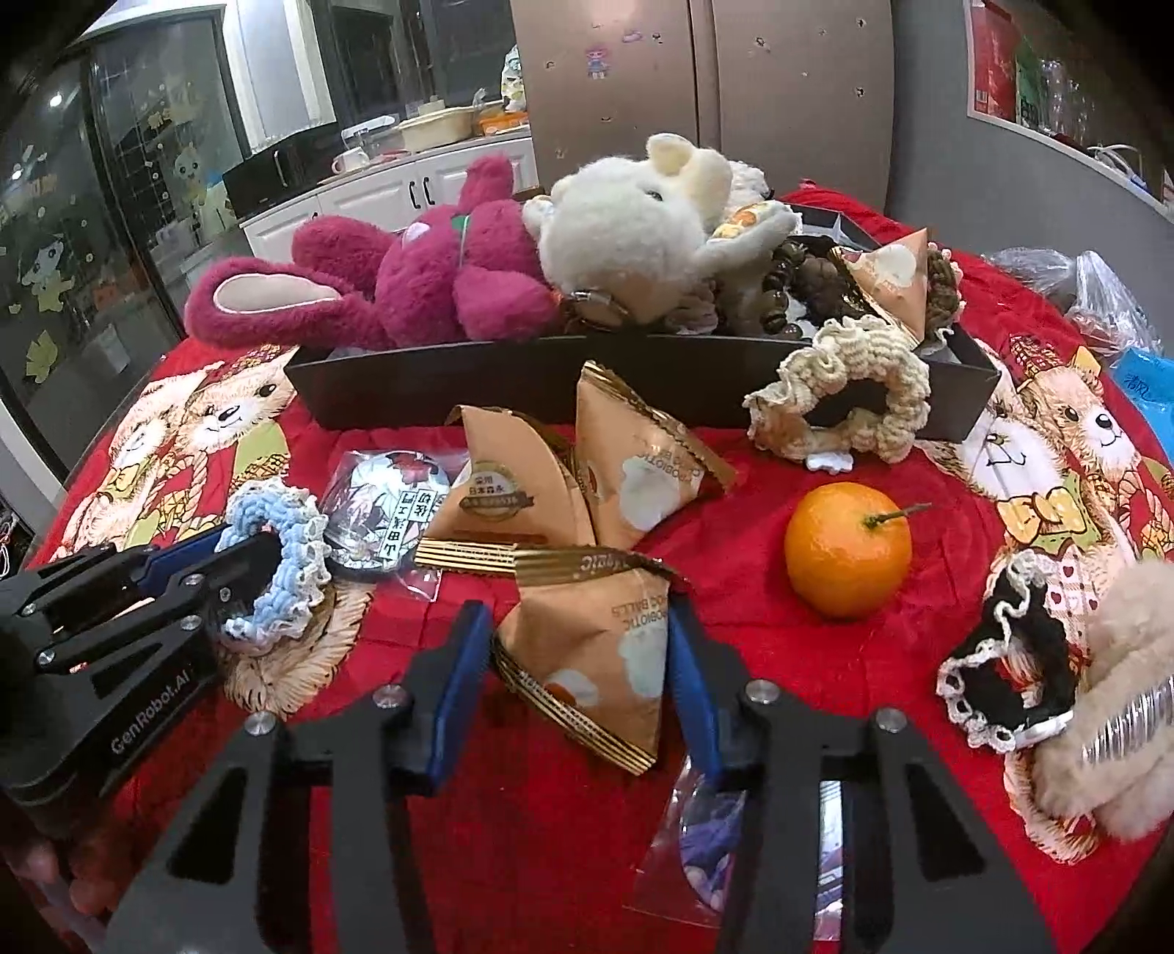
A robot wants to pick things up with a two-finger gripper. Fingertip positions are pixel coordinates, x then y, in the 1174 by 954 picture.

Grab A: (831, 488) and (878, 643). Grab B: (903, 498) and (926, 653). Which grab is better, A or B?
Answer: A

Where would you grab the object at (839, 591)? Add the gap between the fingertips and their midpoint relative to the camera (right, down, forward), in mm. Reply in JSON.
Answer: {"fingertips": [[711, 538], [947, 585]], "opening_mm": 83, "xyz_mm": [79, 22, 116]}

